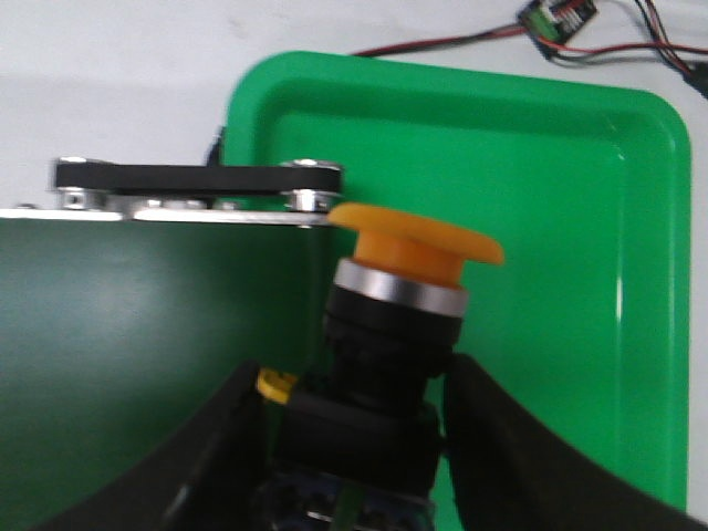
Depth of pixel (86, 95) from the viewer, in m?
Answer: Pixel (86, 95) sits about 0.269m away.
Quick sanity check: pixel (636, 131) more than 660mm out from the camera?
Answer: No
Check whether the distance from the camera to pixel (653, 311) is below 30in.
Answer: Yes
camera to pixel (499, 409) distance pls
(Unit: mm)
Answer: That's 95mm.
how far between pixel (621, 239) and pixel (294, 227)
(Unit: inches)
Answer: They're about 8.8in apart.
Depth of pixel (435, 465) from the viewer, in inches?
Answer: Somewhere near 3.1in.
